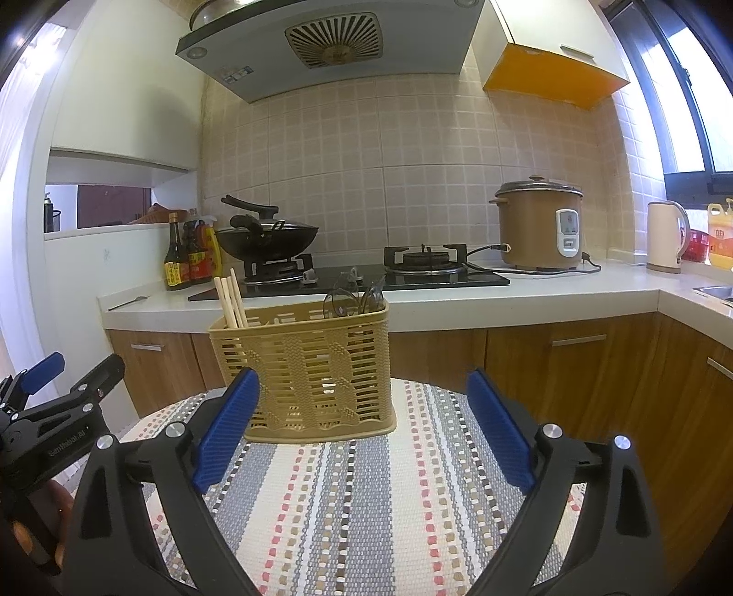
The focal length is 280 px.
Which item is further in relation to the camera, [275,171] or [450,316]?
[275,171]

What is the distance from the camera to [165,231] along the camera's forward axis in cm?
85.8

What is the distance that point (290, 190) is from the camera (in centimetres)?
101.5

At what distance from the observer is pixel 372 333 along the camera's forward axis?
26.5cm

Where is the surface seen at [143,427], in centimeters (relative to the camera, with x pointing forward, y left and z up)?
(29.1, 33.2, -19.4)

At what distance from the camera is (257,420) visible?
0.28 metres

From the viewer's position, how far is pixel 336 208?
1.01 m

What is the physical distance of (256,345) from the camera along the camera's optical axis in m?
0.26

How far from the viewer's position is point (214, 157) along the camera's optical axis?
1015 mm

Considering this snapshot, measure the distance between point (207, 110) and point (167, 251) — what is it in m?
0.71

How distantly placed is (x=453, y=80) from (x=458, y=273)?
83.5cm

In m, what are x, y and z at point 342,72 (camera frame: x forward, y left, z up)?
(0.842, 0.088, 0.879)

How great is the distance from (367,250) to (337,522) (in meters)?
0.93

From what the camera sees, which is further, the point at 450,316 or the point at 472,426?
the point at 450,316

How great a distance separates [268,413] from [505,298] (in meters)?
0.38

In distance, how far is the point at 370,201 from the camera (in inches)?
39.01

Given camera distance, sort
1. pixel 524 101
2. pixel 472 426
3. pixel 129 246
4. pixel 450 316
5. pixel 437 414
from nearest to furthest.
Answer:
pixel 472 426
pixel 437 414
pixel 450 316
pixel 129 246
pixel 524 101
